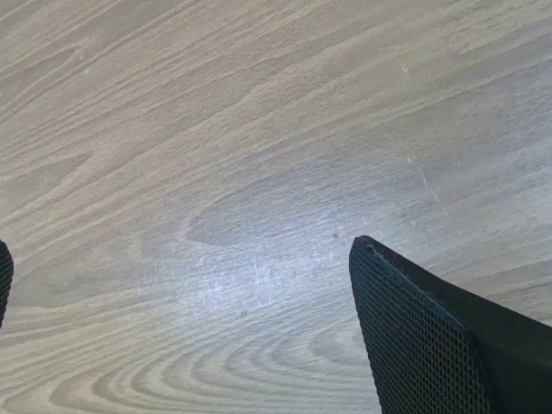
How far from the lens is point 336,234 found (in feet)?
0.894

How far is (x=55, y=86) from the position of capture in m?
0.366

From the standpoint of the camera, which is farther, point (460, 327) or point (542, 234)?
point (542, 234)

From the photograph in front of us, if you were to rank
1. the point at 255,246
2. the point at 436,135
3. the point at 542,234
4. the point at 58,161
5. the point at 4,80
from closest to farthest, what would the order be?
the point at 542,234 < the point at 436,135 < the point at 255,246 < the point at 58,161 < the point at 4,80

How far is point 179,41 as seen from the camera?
32.3 centimetres

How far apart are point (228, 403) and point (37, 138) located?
210mm

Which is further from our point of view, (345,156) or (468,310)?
(345,156)

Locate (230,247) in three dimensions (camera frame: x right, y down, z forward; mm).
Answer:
(-24, 20, 297)

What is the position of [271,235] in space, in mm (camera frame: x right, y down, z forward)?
(-3, 14, 287)

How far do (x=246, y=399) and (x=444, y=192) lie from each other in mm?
132

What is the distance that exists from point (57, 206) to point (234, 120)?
5.30 inches

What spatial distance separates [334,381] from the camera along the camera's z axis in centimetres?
26.8

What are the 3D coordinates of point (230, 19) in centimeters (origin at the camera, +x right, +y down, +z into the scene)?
(-2.5, -10.0, 30.8)

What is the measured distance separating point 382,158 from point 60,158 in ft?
0.670

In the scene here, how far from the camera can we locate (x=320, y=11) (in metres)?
0.285

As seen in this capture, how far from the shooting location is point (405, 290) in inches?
4.53

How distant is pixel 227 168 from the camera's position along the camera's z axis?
301 mm

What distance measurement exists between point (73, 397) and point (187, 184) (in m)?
0.144

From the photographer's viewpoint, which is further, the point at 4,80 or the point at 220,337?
the point at 4,80

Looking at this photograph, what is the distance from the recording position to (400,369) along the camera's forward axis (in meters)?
0.119

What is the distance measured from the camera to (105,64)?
13.69 inches

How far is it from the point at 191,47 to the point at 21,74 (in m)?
0.145

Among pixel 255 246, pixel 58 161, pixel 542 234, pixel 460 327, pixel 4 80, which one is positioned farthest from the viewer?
pixel 4 80
